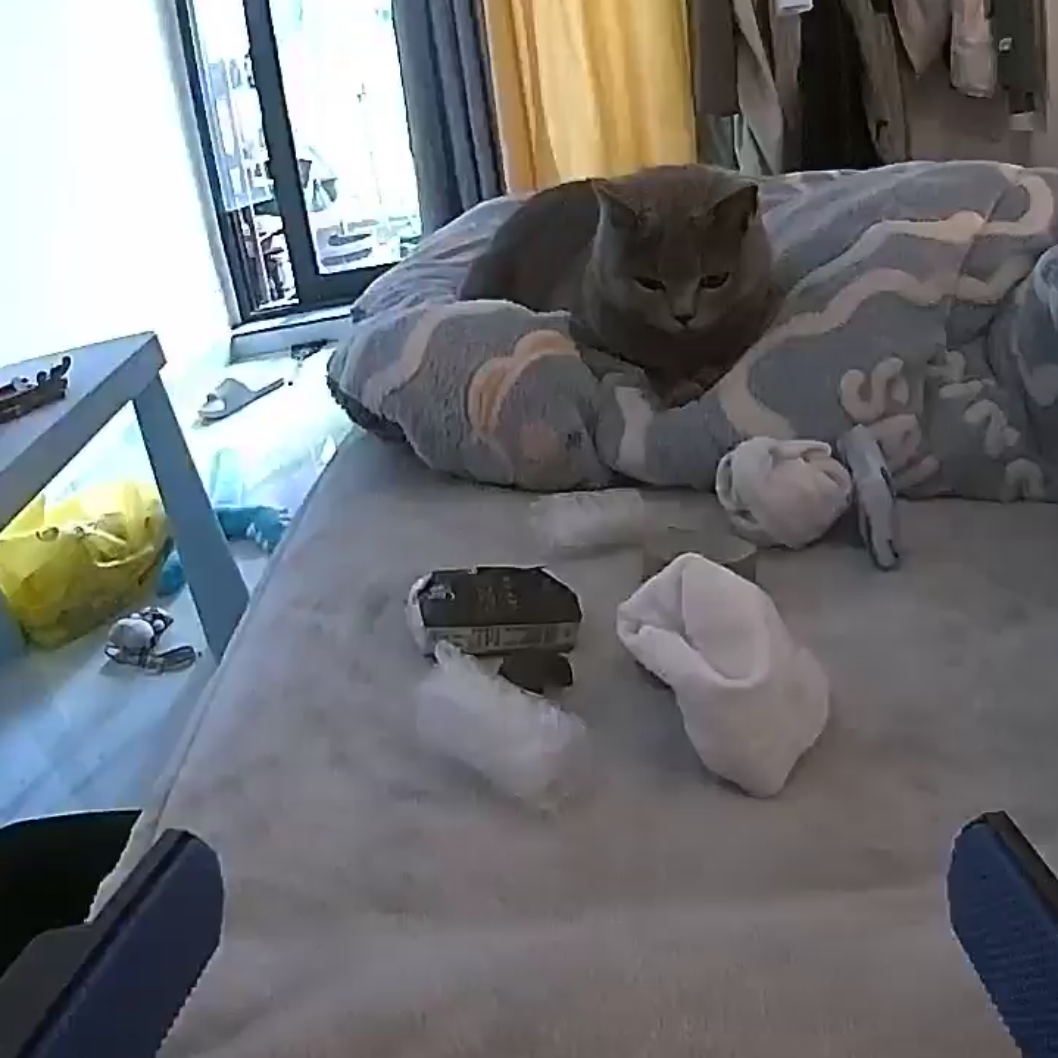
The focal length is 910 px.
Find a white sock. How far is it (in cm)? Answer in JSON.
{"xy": [752, 693], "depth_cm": 30.1}
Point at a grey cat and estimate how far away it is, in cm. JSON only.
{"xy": [655, 262], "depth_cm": 49.3}
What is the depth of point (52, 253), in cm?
157.5
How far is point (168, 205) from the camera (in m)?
2.089
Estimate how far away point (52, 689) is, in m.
1.177
